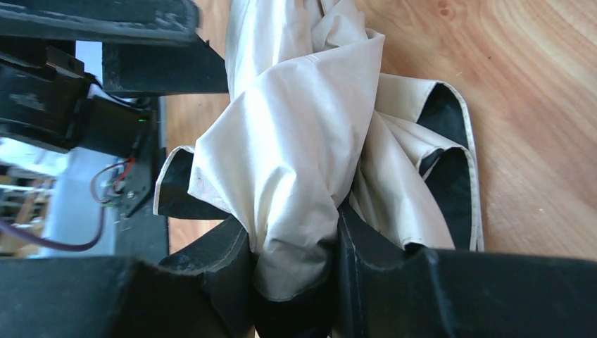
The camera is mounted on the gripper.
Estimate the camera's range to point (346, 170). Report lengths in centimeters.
10.1 centimeters
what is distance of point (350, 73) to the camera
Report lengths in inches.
4.4 inches
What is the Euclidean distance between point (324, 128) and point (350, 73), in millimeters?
27 millimeters
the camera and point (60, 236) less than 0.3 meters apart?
no
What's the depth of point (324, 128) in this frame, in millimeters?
100 millimeters
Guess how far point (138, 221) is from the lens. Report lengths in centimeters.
32.2 centimeters
